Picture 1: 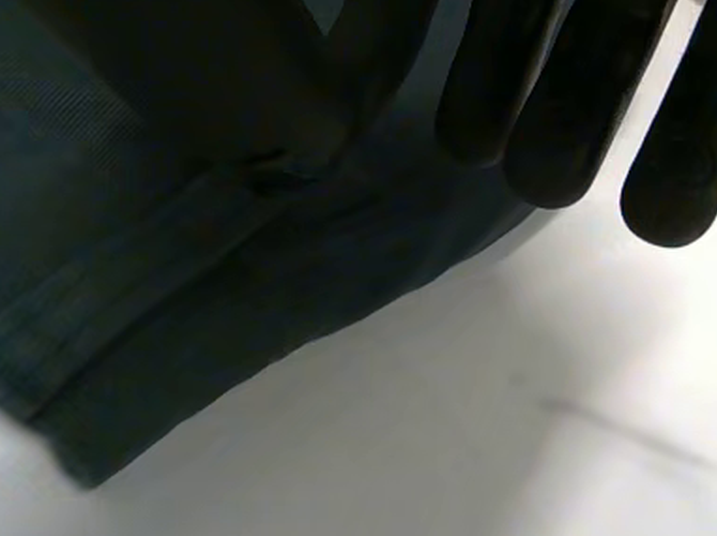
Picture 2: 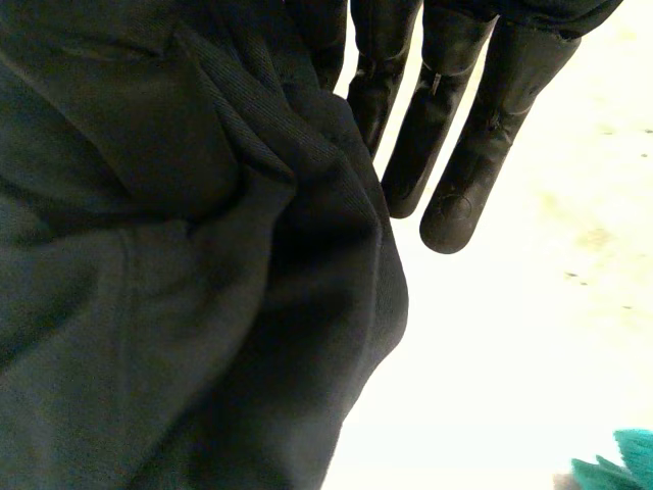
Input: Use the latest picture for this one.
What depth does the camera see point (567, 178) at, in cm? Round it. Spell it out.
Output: fifty-one centimetres
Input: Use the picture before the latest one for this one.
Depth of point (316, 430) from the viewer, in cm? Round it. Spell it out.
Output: thirteen centimetres
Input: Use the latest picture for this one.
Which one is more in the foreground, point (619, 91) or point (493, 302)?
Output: point (619, 91)
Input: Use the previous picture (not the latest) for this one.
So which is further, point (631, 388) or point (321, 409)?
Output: point (631, 388)
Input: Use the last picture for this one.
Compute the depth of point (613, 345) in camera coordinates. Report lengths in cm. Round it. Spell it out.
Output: fifty-one centimetres
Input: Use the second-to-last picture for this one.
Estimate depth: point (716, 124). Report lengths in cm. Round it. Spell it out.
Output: eleven centimetres
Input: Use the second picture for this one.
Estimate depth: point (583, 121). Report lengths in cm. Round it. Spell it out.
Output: forty-nine centimetres
